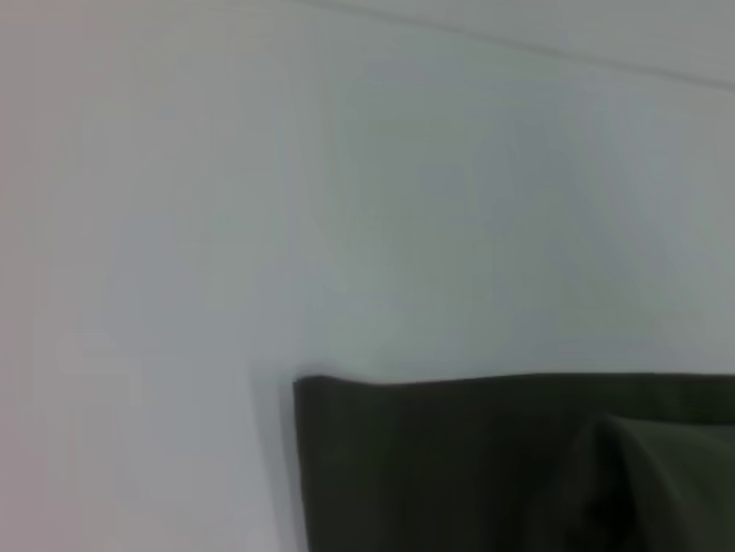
Operator: How much more remote from the camera is the surface at <488, 45> than the surface at <389, 348> in cm? Leave out the unit.
Robot: 9
Operator: How much more remote from the camera is the surface at <570, 67> than the surface at <14, 106> in cm? Leave out the unit.
Robot: 12
Operator: How much more remote from the camera is the surface at <606, 200> than the surface at <415, 251> in cm? Leave out the unit.
Robot: 5
Operator: What's the z-distance of the surface at <509, 205> from the camera in cm? Leave out the unit.
Robot: 34
